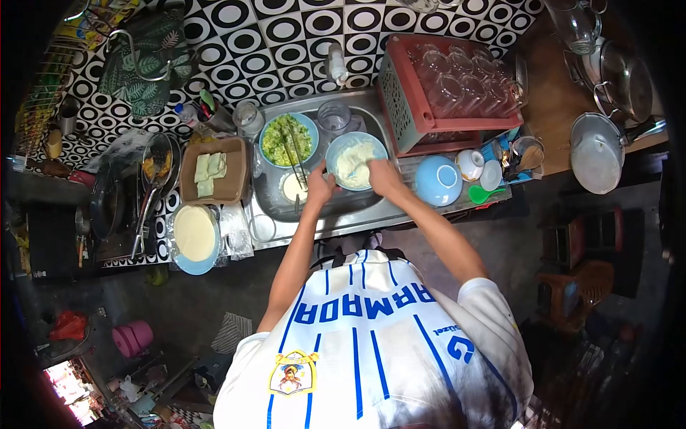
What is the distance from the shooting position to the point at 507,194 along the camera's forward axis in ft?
2.331

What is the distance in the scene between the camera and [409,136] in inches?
21.63

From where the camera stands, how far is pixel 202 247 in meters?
0.679

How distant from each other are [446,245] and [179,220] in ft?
2.948

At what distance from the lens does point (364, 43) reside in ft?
1.623

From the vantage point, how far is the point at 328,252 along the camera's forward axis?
1.514 m

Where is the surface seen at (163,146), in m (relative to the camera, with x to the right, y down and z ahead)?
(-0.683, -0.235, 0.611)

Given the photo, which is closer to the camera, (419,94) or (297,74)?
(419,94)

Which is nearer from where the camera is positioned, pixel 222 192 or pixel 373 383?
pixel 373 383

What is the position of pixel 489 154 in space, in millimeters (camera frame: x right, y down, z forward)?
(551, -197, 665)

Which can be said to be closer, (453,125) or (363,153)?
(453,125)

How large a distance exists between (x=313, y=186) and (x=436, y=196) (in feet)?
1.414

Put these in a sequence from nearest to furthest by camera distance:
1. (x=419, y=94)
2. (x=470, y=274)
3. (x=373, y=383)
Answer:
1. (x=373, y=383)
2. (x=470, y=274)
3. (x=419, y=94)

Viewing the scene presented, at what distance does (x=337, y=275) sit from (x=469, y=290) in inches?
10.27

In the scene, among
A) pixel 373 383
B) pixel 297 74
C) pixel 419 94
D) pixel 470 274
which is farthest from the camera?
pixel 297 74

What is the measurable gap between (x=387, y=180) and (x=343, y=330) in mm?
354

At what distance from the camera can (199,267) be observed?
67.0 centimetres

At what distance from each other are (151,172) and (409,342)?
0.984 m

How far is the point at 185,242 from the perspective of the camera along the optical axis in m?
0.684

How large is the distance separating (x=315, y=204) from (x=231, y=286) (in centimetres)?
176.7

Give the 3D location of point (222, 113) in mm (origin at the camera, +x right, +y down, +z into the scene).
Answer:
(-396, -314, 602)

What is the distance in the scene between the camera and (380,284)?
0.398 m

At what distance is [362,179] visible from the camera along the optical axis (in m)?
0.671
